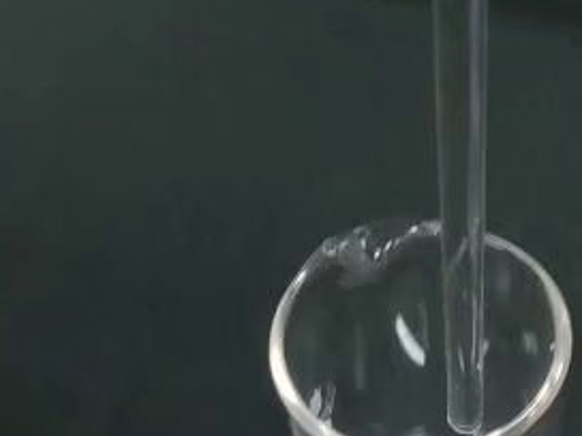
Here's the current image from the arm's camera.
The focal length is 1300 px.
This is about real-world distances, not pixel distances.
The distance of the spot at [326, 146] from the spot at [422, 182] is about 4cm.
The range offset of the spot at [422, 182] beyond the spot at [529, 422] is 18cm.
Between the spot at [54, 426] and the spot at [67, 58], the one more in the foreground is the spot at [54, 426].
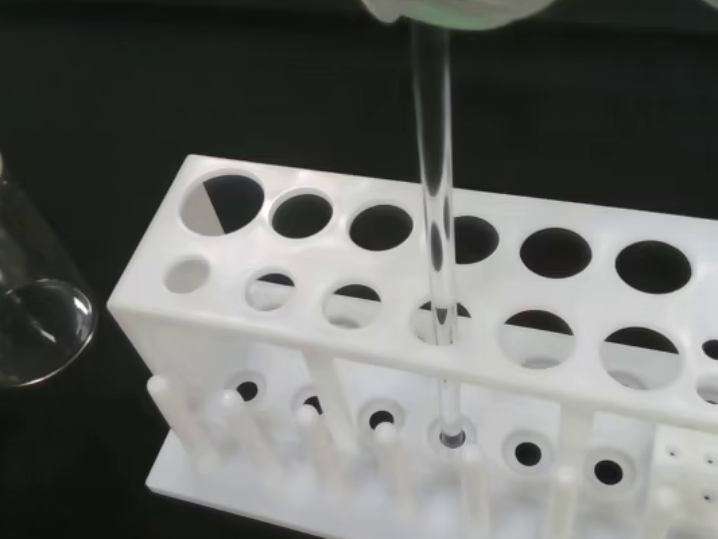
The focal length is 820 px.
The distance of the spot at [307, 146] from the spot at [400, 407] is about 16cm.
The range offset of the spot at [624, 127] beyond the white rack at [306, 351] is 15cm.
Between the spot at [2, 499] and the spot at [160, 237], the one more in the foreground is the spot at [160, 237].
